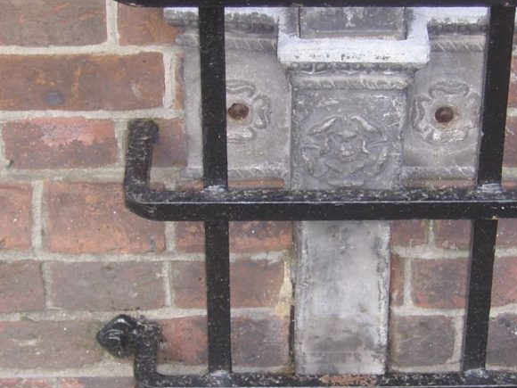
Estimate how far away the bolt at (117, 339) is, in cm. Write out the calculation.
Edge pixels: (121, 314), (121, 358)
Real span ≈ 4.4 cm
Apparent span = 358 - 314 = 44 px
Focal length ≈ 1690 px
Depth = focal length · real span / apparent span = 1690 · 4.4 / 44 = 169.0 cm
